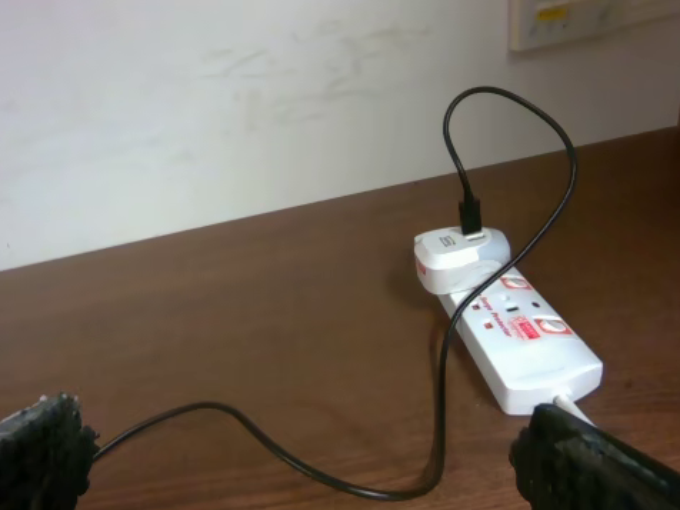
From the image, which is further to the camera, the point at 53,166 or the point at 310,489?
the point at 53,166

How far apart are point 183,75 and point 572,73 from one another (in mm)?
481

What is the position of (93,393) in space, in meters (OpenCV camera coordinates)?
(-0.201, 0.113, 0.363)

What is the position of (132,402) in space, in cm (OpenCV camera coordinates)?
(-16.2, 11.5, 34.9)

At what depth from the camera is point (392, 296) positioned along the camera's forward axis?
0.421 metres

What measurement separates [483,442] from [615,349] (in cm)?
12.3

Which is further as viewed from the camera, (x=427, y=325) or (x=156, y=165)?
(x=156, y=165)

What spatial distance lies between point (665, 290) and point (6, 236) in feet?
2.354

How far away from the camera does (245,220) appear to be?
615 mm

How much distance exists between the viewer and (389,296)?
0.422 m

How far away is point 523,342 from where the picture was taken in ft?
1.020

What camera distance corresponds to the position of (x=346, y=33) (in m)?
0.534

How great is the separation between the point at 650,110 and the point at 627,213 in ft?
0.834

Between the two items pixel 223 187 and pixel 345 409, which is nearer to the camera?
pixel 345 409

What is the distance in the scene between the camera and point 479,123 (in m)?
0.614

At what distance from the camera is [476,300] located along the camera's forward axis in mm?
354

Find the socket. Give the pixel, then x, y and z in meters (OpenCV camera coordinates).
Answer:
(523, 336), at (0.121, 0.054, 0.316)

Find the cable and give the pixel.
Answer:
[292, 459]

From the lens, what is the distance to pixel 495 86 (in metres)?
0.593
